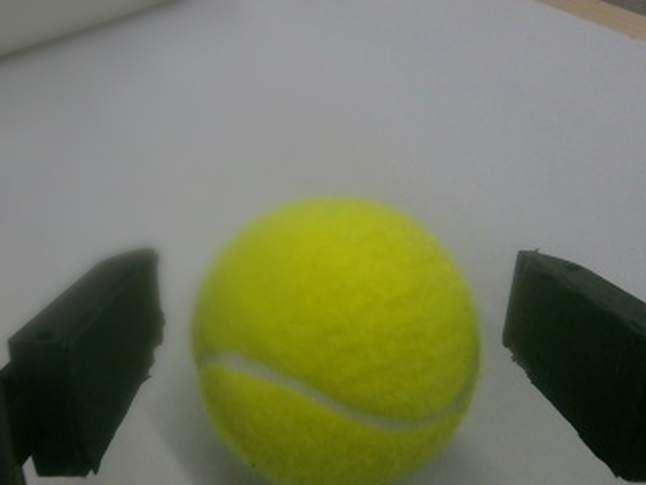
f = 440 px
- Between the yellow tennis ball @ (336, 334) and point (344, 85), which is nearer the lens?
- the yellow tennis ball @ (336, 334)
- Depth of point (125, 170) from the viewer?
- 7.2 inches
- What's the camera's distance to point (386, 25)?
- 10.9 inches
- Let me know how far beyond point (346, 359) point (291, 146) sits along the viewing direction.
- 4.8 inches
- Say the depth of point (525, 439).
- 5.2 inches
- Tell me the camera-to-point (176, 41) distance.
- 9.8 inches
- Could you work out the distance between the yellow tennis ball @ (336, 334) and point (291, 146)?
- 5.4 inches
